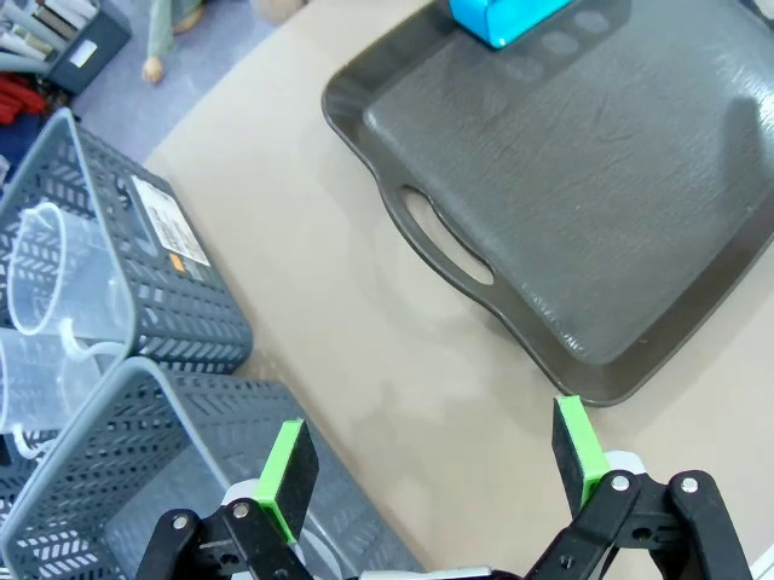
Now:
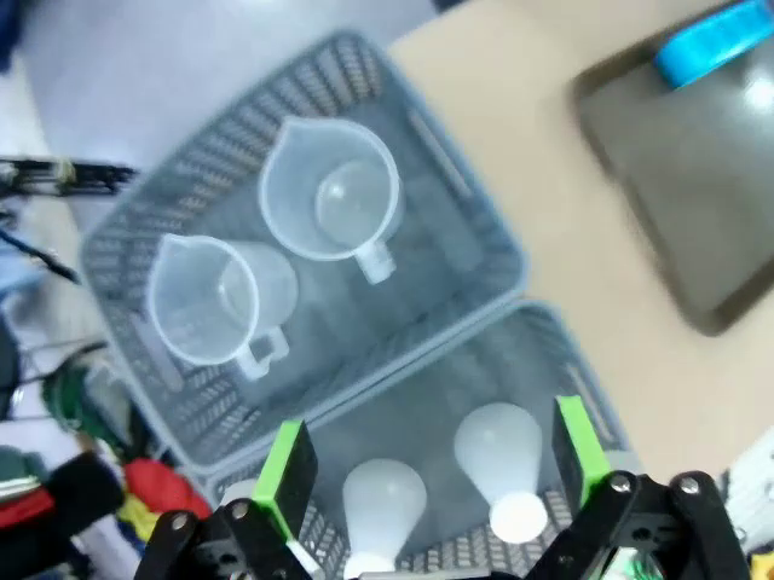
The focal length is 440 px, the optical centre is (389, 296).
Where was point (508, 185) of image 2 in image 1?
[271, 242]
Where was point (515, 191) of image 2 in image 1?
[279, 248]
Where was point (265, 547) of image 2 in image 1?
on the gripper
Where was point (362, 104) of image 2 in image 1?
hidden
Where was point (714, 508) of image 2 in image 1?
on the gripper
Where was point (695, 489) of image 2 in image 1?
on the gripper
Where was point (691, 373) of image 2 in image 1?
hidden
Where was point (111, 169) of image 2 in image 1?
hidden
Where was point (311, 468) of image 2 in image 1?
on the gripper
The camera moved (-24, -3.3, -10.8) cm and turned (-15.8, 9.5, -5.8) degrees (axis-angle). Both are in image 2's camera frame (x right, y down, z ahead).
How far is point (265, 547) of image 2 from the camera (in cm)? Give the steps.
Match in image 1: it moves with the camera, so can't triangulate
Depth by eye ≈ 8.1 cm
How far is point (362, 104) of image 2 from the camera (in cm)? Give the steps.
Match in image 1: hidden, so can't triangulate
Depth by eye ≈ 38.9 cm
